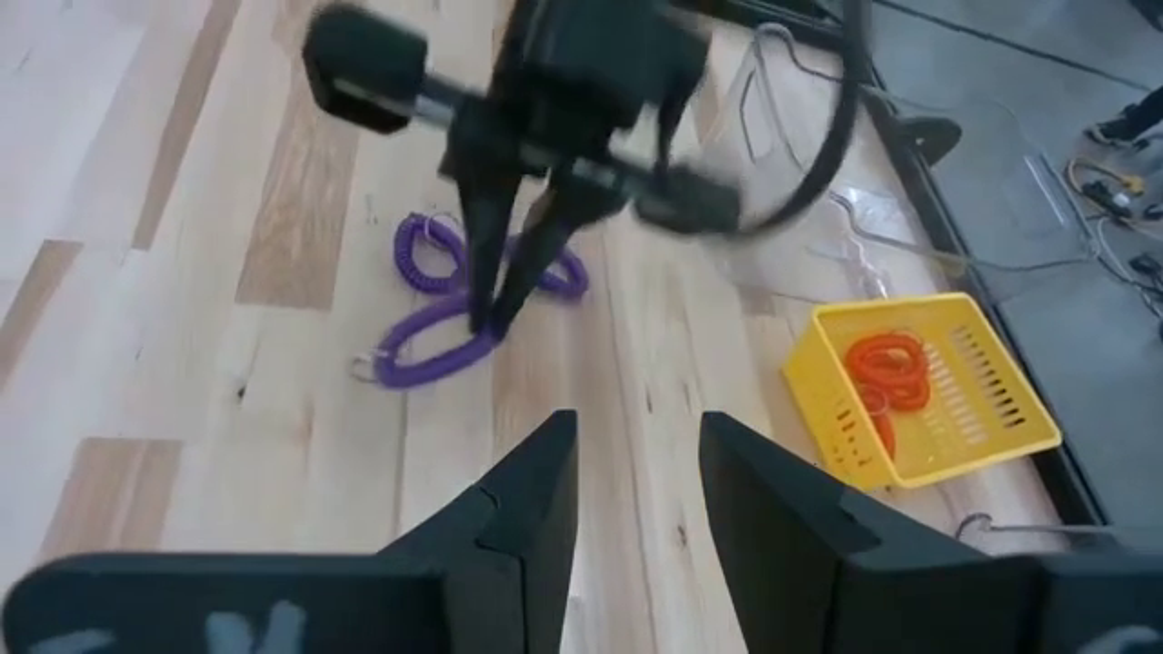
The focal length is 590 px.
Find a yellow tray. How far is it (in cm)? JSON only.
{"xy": [984, 424], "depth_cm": 40.3}
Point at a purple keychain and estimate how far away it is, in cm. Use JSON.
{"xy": [422, 229], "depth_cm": 36.2}
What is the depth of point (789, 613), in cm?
7.0
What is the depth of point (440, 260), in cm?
35.5
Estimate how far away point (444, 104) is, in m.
0.23
